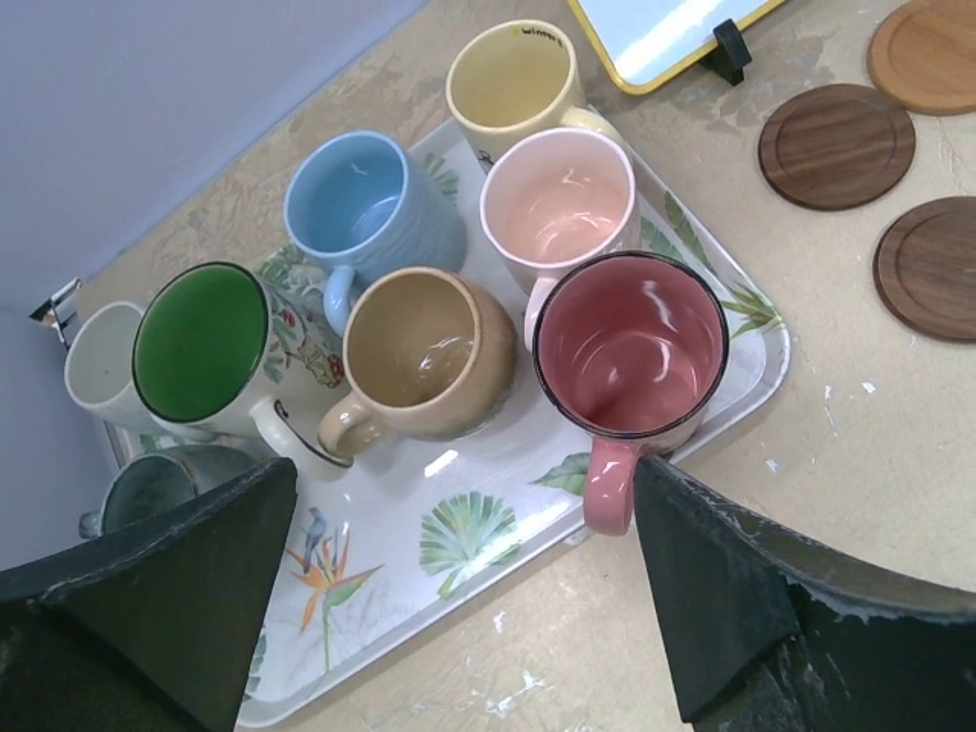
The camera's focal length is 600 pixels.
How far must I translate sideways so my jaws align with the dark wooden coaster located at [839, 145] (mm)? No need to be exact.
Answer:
right by 231
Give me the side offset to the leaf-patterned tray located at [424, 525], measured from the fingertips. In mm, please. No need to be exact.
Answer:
left by 38
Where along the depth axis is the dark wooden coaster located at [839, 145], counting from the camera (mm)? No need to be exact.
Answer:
376
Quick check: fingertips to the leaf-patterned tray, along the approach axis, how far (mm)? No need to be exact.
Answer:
110
